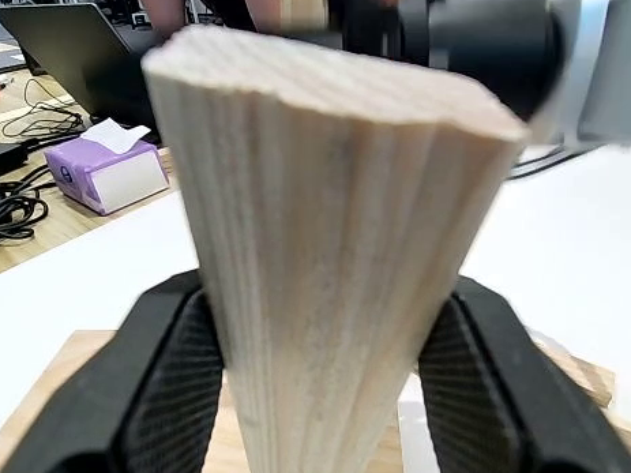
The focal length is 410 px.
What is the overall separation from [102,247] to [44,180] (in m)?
0.257

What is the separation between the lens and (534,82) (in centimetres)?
13.8

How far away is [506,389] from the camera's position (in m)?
0.056

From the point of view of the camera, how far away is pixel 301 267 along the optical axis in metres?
0.064

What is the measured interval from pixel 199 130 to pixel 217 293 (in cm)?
2.9

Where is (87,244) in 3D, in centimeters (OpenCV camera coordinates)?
(-25.8, 1.0, 47.6)

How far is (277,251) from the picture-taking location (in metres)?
0.063

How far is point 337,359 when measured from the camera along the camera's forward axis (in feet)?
0.250

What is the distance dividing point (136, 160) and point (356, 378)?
0.531 metres

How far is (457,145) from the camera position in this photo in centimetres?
5.3

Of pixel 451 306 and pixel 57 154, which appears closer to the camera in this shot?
pixel 451 306

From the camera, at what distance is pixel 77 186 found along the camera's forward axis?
0.541 metres

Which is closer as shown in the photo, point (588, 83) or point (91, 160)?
point (588, 83)

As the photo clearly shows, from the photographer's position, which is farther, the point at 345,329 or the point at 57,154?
the point at 57,154

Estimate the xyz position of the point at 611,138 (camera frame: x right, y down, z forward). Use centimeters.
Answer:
(9.9, -3.3, 13.9)

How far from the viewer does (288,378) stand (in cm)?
8.1

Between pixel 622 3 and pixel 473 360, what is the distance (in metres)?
0.125

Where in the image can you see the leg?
[327,267]
